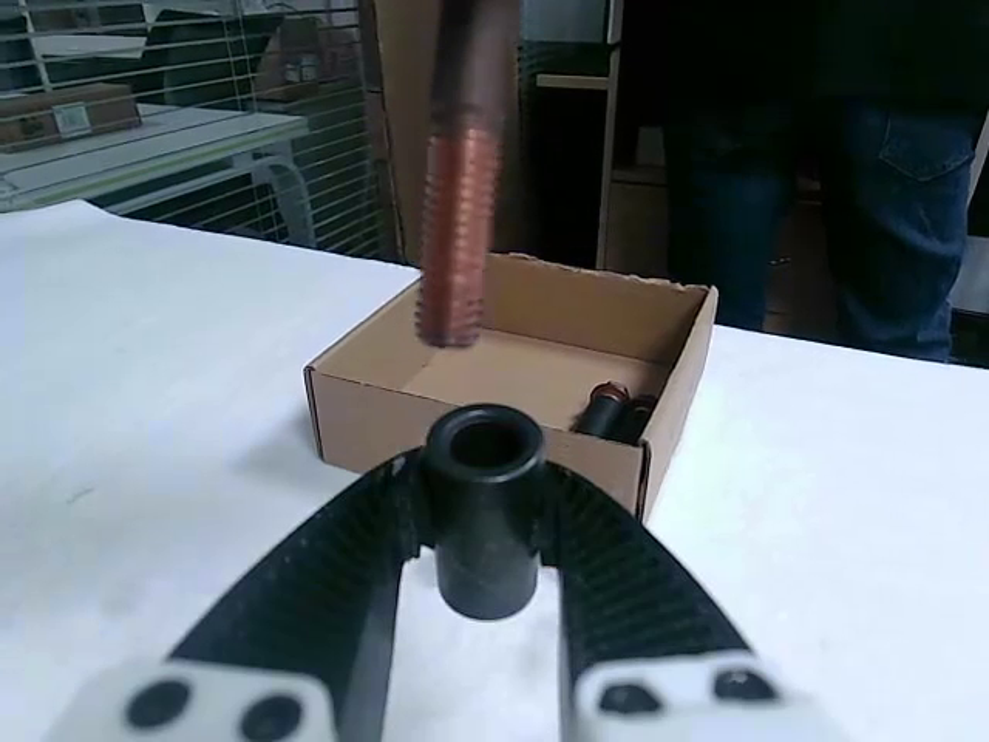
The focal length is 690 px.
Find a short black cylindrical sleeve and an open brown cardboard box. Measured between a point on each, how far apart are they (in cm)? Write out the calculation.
Short black cylindrical sleeve: pixel (487, 534), depth ≈ 12.1 cm
Open brown cardboard box: pixel (373, 415), depth ≈ 30.3 cm
Gap in the image plane ≈ 5.6 cm
Depth gap = 30.3 - 12.1 = 18.2 cm
Total distance = sqrt(gap in the image plane^2 + depth gap^2) = sqrt(5.6^2 + 18.2^2) = 19.0 cm
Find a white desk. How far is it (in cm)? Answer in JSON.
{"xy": [141, 342], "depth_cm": 41.9}
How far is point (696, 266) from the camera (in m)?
0.963
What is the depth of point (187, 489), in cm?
30.3
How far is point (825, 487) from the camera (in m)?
0.304
